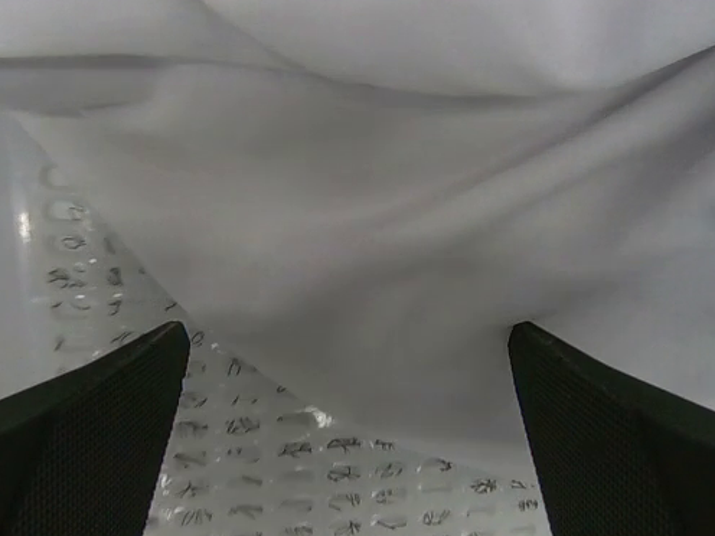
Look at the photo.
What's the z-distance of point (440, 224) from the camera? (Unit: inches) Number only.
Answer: 5.4
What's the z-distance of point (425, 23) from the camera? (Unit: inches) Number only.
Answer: 4.2
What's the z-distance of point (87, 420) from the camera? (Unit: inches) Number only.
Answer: 3.7
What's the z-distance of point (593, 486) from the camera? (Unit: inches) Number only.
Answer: 3.9
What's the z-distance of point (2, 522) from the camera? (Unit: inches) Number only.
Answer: 2.8
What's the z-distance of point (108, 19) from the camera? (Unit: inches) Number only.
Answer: 4.3
